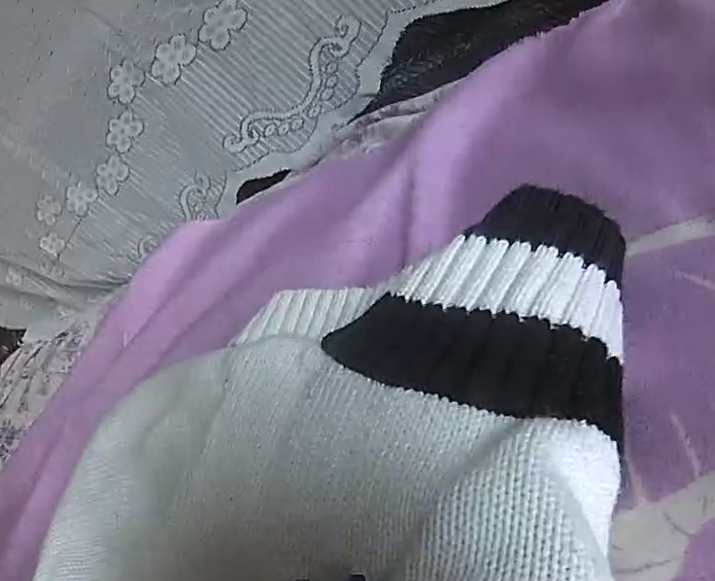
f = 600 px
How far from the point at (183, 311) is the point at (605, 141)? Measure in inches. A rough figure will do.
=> 10
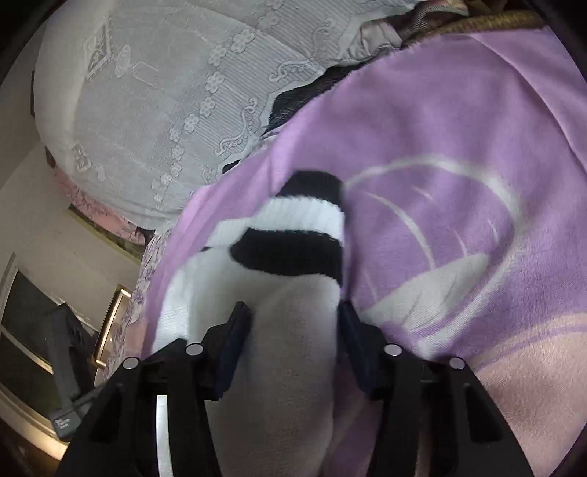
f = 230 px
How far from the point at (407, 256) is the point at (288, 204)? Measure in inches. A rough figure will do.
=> 3
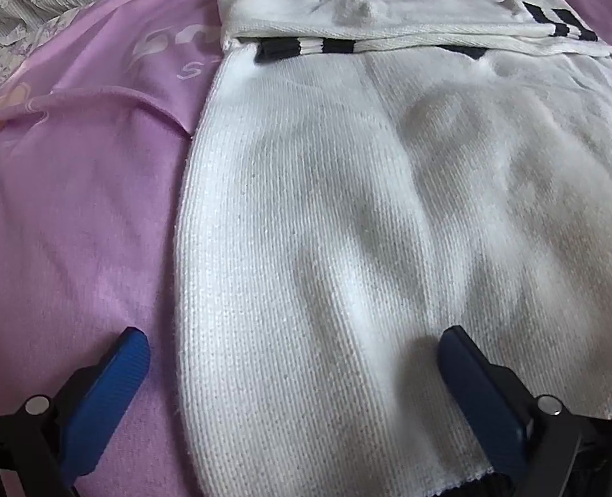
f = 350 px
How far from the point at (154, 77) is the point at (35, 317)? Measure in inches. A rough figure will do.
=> 6
